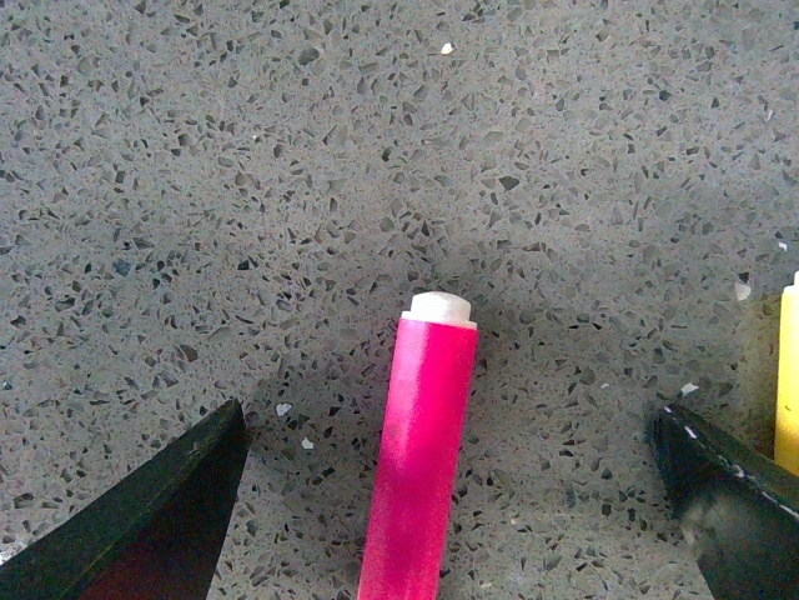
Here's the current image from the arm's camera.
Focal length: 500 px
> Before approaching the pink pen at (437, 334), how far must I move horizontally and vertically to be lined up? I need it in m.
0.00 left / 0.02 up
